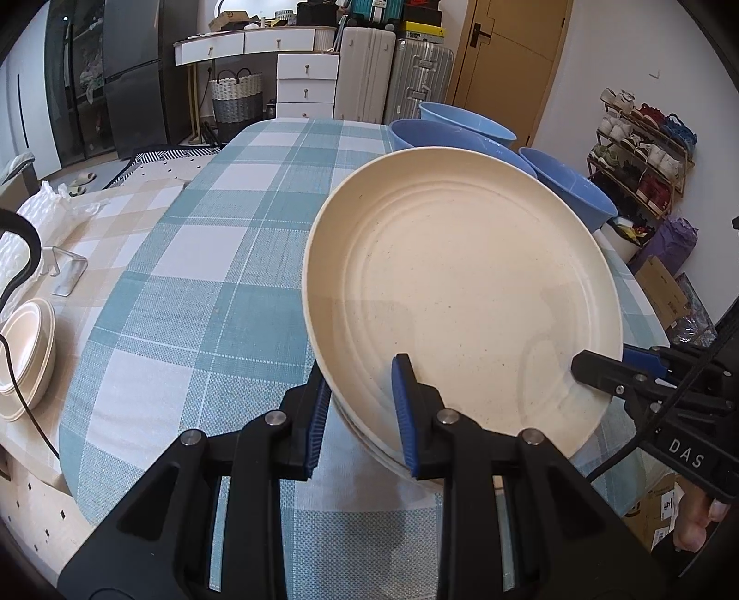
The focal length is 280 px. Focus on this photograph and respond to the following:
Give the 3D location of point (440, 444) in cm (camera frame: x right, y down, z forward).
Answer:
(2.2, 4.4, 6.8)

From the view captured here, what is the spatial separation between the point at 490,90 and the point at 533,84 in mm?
570

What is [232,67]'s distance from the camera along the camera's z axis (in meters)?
1.569

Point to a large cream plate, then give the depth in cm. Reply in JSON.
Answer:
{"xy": [462, 295], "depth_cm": 17.0}

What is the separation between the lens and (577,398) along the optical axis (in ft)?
0.427

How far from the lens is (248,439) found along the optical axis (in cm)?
6.5

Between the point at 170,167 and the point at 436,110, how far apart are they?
1851mm

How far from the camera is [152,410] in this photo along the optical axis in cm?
15.7

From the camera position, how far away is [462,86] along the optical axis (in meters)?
2.098

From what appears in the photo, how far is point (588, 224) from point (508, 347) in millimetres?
335

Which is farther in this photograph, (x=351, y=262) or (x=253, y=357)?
(x=253, y=357)

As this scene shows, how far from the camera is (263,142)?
1.656ft

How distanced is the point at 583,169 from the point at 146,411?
3146 millimetres

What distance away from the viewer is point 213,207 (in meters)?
0.334

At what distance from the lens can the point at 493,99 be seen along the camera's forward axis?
2.183m

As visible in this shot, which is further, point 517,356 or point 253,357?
point 253,357

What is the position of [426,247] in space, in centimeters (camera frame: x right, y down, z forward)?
(4.2, -2.5, 18.0)

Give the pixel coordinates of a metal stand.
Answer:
(69, 267)

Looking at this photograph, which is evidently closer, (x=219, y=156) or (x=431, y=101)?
(x=219, y=156)

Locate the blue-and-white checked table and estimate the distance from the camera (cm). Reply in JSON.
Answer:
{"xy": [194, 286], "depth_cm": 24.3}
